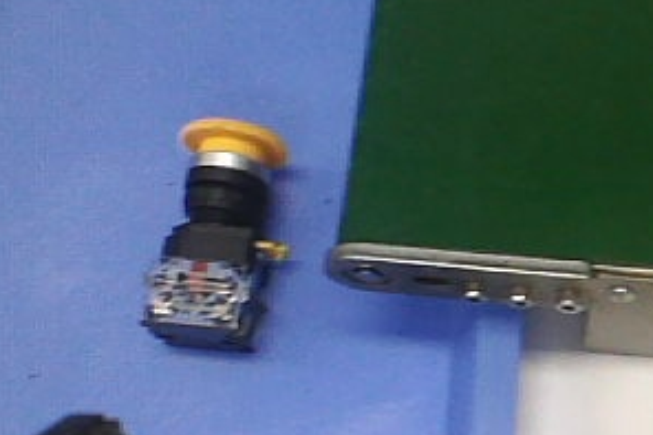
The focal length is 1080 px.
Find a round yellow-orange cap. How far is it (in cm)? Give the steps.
Pixel: (210, 133)
Edge pixels: (184, 128), (288, 151)
Apparent span = √((288 - 184)² + (151 - 128)²) = 107 px
Physical span ≈ 3.6 cm
Distance = focal length × physical span / apparent span = 1080 × 3.6 / 107 = 36.3 cm
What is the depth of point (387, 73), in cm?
34.6
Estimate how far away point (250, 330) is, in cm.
36.8
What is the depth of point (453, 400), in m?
0.367
